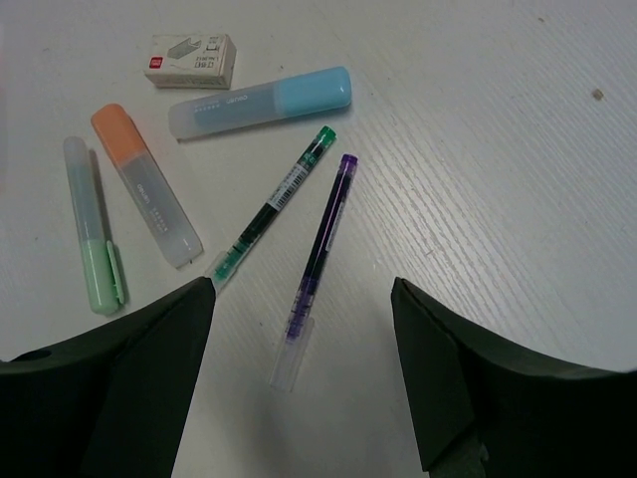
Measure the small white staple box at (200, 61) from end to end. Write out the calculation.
Physical size ≈ 5.6 cm
Opposite edges: (148, 61), (234, 61)
Apparent size = 234 - 148 = 86 px
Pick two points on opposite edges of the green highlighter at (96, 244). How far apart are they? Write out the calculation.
Physical size ≈ 11.9 cm
Opposite edges: (78, 137), (109, 314)
Apparent size = √((109 - 78)² + (314 - 137)²) = 180 px
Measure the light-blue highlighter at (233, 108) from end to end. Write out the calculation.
Physical size ≈ 11.8 cm
Opposite edges: (169, 121), (350, 85)
Apparent size = √((350 - 169)² + (121 - 85)²) = 185 px
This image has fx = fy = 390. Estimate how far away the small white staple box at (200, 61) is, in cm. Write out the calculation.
Distance from the camera = focal length × physical size / apparent size = 390 × 5.6 / 86 = 25.4 cm
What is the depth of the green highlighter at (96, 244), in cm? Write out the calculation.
Distance from the camera = focal length × physical size / apparent size = 390 × 11.9 / 180 = 25.8 cm
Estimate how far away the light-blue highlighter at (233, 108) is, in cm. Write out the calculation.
Distance from the camera = focal length × physical size / apparent size = 390 × 11.8 / 185 = 24.9 cm
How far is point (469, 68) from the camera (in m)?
0.23
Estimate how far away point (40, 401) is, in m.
0.06
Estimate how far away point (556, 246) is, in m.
0.21
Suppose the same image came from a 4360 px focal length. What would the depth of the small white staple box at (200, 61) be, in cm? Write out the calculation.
Distance from the camera = focal length × physical size / apparent size = 4360 × 5.6 / 86 = 283.9 cm
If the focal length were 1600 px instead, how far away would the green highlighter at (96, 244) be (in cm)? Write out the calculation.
Distance from the camera = focal length × physical size / apparent size = 1600 × 11.9 / 180 = 105.8 cm
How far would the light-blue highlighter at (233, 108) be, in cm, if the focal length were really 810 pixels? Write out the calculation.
Distance from the camera = focal length × physical size / apparent size = 810 × 11.8 / 185 = 51.7 cm
